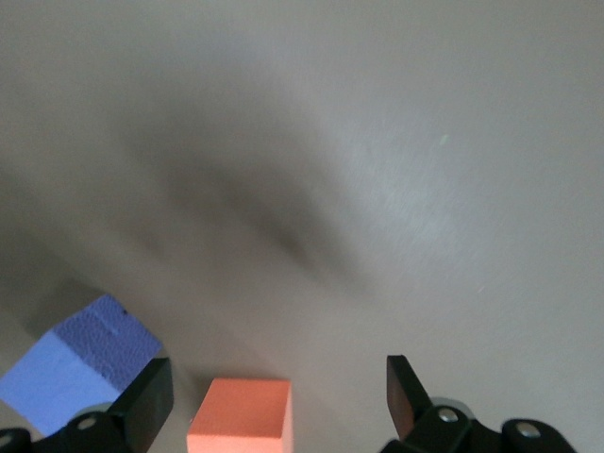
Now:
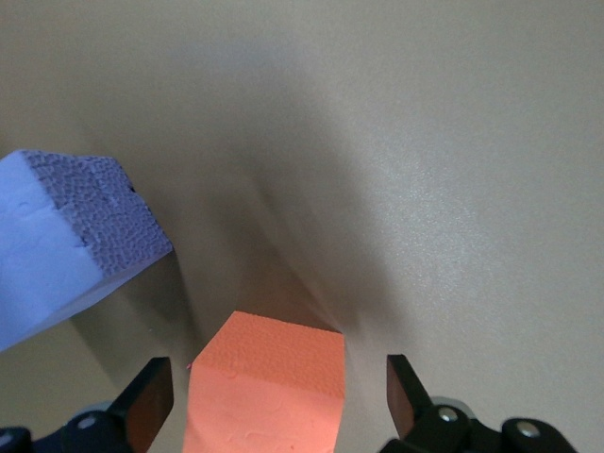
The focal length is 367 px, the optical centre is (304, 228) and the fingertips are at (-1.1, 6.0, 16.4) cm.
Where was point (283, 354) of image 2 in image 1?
[246, 410]
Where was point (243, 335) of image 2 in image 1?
[220, 400]
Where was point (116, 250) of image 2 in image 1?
[125, 371]
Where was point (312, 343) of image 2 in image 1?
[266, 395]
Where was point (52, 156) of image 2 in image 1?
[69, 321]
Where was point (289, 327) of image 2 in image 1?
[251, 383]
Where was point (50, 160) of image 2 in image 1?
[69, 326]
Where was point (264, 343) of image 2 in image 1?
[233, 403]
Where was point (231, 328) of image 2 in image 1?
[211, 396]
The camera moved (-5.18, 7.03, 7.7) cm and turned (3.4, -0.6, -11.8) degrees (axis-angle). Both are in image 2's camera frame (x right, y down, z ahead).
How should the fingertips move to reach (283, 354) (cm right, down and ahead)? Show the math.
Same point in image 1: (246, 410)
Lens distortion: small
Corrected for the turn = (246, 410) rotated by (-3.4, 0.6, 11.8) degrees = (209, 421)
Parallax in x = 209 - 283 = -74 px
Pixels from centre = 209 - 304 = -95 px
Depth = (focal length * move right - pixels from centre * move ahead) / parallax = (367 * (-5.18) - (-95) * 7.7) / (-74) = (-1901.06 - (-731.5)) / (-74) = -1169.56 / (-74) = 15.8 cm
Right of the camera = (x - centre x) * depth / focal length = (283 - 304) * 15.8 / 367 = -0.9 cm
Down from the camera = (y - centre y) * depth / focal length = (354 - 228) * 15.8 / 367 = 5.4 cm
Offset = (right, down, depth) - fingertips = (-0.9, 5.4, 15.8) - (-1.1, 6.0, 16.4) = (0.2, -0.6, -0.6) cm
Between the fingers? yes
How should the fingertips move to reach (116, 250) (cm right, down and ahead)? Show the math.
Same point in image 1: (125, 371)
Lens distortion: small
Corrected for the turn = (125, 371) rotated by (-3.4, 0.6, 11.8) degrees = (98, 355)
Parallax in y = 355 - 250 = 105 px
Pixels from centre = 355 - 228 = 127 px
Depth = (focal length * move down - pixels from centre * move ahead) / parallax = (367 * 7.03 - 127 * 7.7) / 105 = (2580.01 - 977.9) / 105 = 1602.11 / 105 = 15.3 cm
Right of the camera = (x - centre x) * depth / focal length = (116 - 304) * 15.3 / 367 = -7.8 cm
Down from the camera = (y - centre y) * depth / focal length = (250 - 228) * 15.3 / 367 = 0.9 cm
Offset = (right, down, depth) - fingertips = (-7.8, 0.9, 15.3) - (-1.1, 6.0, 16.4) = (-6.7, -5.1, -1.1) cm
Between the fingers? no
